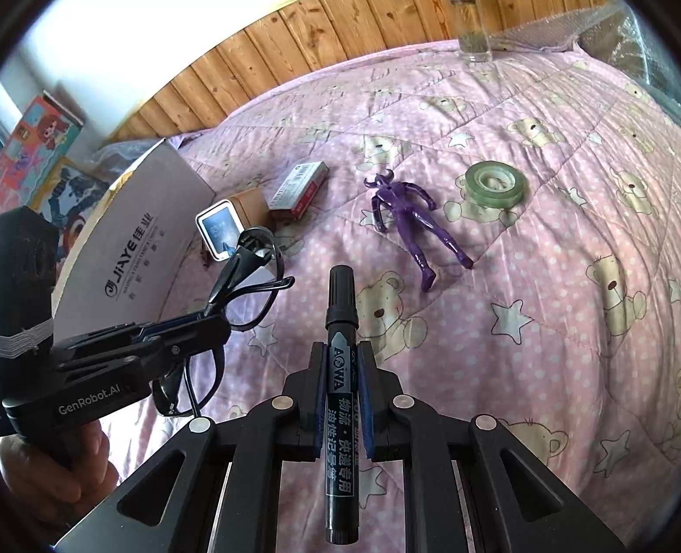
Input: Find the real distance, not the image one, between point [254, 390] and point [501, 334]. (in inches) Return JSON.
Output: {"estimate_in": 6.5}
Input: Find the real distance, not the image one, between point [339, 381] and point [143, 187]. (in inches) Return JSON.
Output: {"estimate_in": 11.9}
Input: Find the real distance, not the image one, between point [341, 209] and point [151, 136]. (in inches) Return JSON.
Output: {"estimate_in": 34.0}
